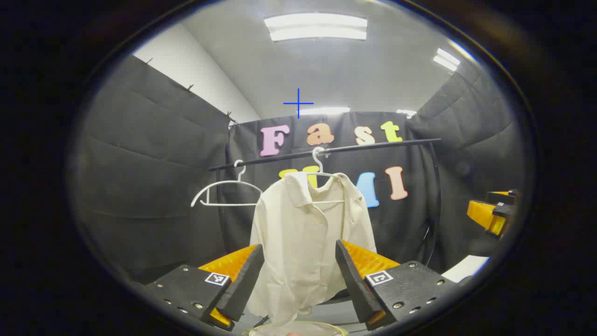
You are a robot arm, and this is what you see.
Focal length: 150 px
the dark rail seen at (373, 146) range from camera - 0.45 m
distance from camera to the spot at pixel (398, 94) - 1.98 m
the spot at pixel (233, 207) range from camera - 1.02 m
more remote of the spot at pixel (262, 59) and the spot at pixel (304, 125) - the spot at pixel (262, 59)
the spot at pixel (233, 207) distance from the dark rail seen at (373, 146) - 1.02 m
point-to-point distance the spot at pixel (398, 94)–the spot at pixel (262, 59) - 2.50 m
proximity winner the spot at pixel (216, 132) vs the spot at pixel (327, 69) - the spot at pixel (216, 132)
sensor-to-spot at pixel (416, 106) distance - 2.07 m
